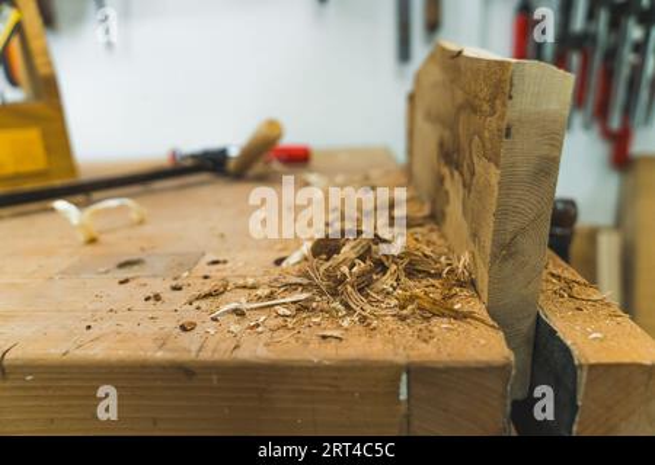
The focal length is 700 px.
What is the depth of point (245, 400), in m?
0.37
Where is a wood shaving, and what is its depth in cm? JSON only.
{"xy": [258, 305], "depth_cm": 42.6}
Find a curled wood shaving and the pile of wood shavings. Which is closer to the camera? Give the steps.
Curled wood shaving: pixel (92, 211), depth ~ 59.4 cm
Pile of wood shavings: pixel (377, 284), depth ~ 43.5 cm
Depths: 43.5 < 59.4
Closer: pile of wood shavings
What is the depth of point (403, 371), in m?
0.36
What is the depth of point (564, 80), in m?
0.36
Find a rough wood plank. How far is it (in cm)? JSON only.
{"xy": [492, 175], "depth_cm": 39.5}
